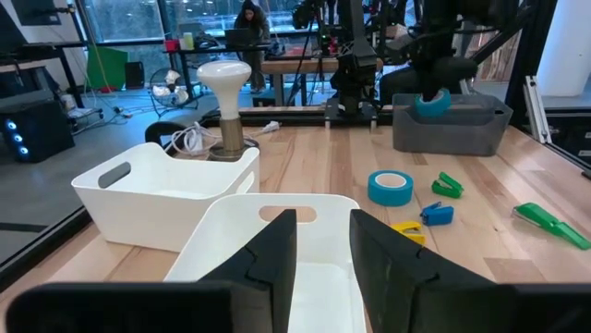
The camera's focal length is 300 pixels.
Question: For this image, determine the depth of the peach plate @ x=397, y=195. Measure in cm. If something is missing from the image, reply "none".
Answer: none

